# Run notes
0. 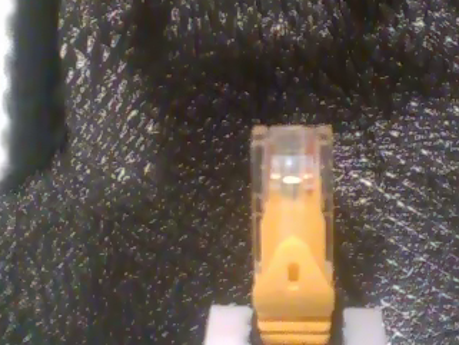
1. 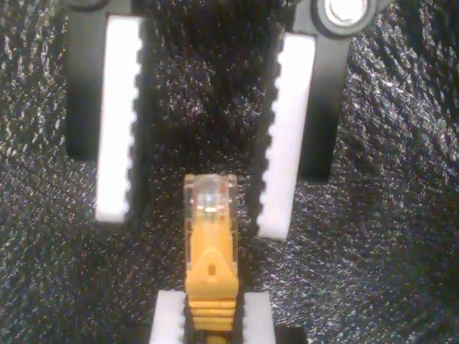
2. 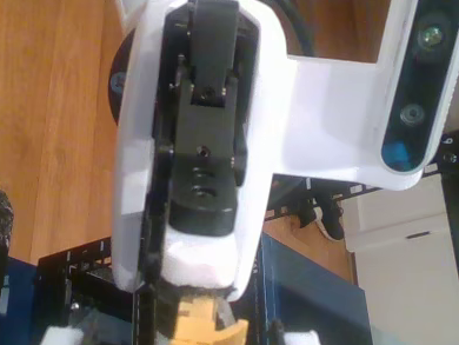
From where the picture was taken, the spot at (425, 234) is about 393.4cm away.
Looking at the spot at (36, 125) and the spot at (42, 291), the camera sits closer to the spot at (42, 291).
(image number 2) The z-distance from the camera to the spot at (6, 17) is 212.6cm.
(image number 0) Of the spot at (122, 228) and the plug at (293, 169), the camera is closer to the plug at (293, 169).
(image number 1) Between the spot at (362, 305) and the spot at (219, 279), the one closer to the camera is the spot at (219, 279).
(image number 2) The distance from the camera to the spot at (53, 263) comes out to 72.9cm.
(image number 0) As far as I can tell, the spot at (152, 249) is 42.0cm from the camera.
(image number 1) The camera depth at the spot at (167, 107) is 42.4cm.
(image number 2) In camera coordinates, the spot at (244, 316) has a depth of 57.3cm.
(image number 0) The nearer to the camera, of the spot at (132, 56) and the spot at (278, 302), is the spot at (278, 302).
